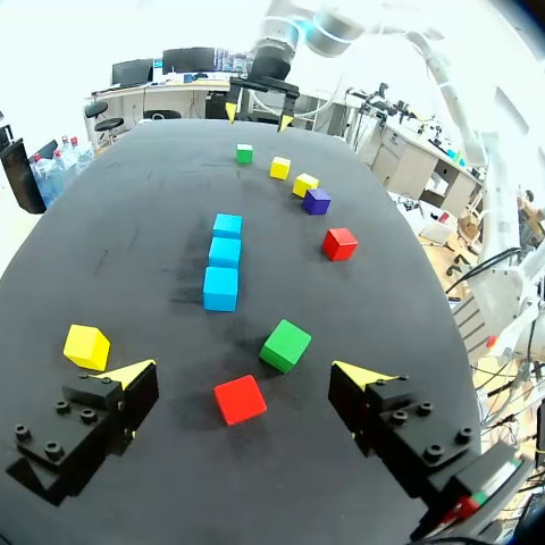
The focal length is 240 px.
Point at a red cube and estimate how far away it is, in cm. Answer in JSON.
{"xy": [241, 399], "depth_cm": 15.4}
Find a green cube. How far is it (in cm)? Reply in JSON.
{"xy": [284, 343], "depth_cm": 18.5}
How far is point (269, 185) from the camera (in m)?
0.391
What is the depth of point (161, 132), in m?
0.555
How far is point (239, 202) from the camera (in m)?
0.349
